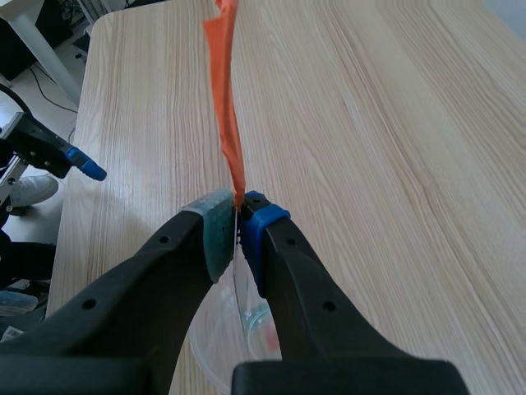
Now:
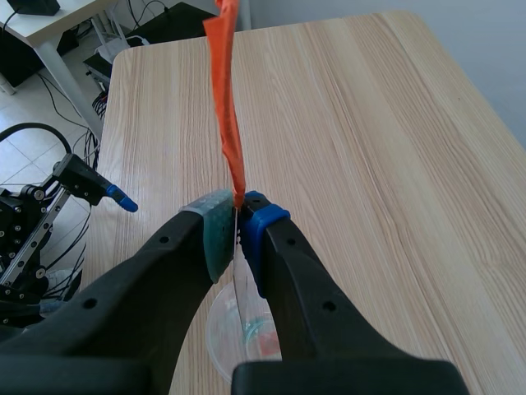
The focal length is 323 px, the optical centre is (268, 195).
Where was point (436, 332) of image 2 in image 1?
[483, 316]
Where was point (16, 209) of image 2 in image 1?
out of view
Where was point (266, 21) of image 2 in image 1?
out of view
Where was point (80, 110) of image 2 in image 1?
[69, 94]
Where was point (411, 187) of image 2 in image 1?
[439, 145]
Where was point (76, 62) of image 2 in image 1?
[71, 53]
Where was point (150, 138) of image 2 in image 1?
[133, 106]
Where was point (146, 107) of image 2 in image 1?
[128, 73]
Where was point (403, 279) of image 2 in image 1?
[437, 253]
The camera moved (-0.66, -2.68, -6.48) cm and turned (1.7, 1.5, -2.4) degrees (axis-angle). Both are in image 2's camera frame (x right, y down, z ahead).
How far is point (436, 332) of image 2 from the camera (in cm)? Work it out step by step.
Same point in image 1: (483, 316)
Lens distortion: small
With the camera's turn undone = (483, 316) rotated by (-1.7, -1.5, 2.4) degrees = (468, 334)
Disparity in x = 468 - 436 = 32 px
Pixels from centre = 468 - 268 = 200 px
Depth = (focal length * move right - pixels from centre * move ahead) / disparity = (323 * (-0.66) - 200 * (-6.48)) / 32 = (-213.18 - (-1296)) / 32 = 1082.82 / 32 = 33.8 cm
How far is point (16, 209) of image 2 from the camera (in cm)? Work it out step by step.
Same point in image 1: out of view, so can't triangulate
Depth ≈ 29.8 cm
